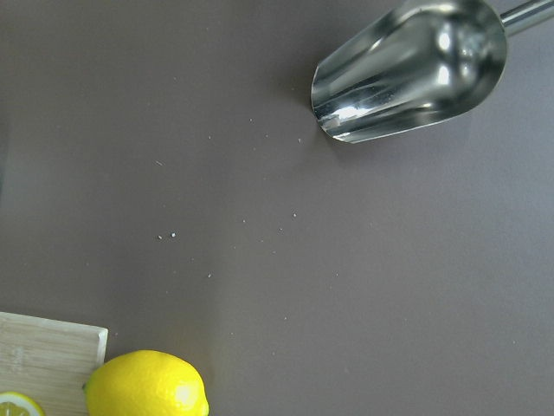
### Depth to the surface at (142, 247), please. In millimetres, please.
339

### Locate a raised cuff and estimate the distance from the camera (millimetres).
no raised cuff in view

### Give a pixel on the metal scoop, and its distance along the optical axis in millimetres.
(407, 70), 325 mm

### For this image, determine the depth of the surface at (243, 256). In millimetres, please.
343

